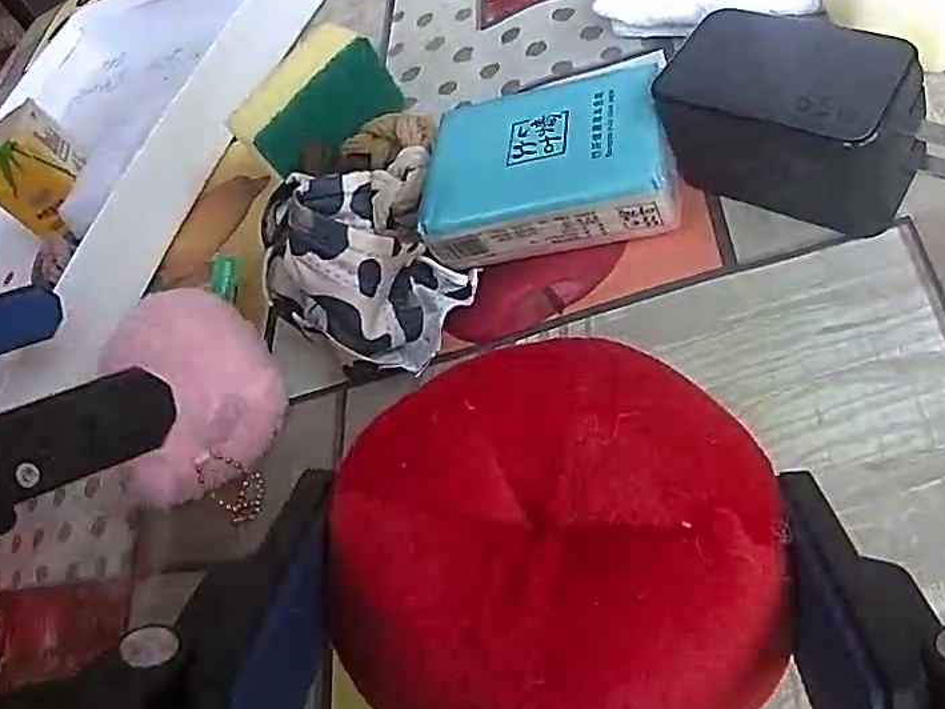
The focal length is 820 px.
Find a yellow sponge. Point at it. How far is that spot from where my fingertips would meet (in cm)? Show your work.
Where the fingertips would meet: at (564, 497), depth: about 12.9 cm
Yellow sponge: at (333, 81), depth: about 29.4 cm
Forward = object depth - fingertip depth = 29.4 - 12.9 = 16.5 cm
Right of the fingertips: about -8.5 cm
Down from the fingertips: about -10.8 cm
Distance = sqrt(forward^2 + right^2 + down^2) = sqrt(16.5^2 + (-8.5)^2 + (-10.8)^2) = 21.5 cm
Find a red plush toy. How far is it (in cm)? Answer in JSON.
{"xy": [555, 533], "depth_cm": 9.5}
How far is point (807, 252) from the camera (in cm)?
21.3
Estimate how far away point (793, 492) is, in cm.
10.5
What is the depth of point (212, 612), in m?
0.080
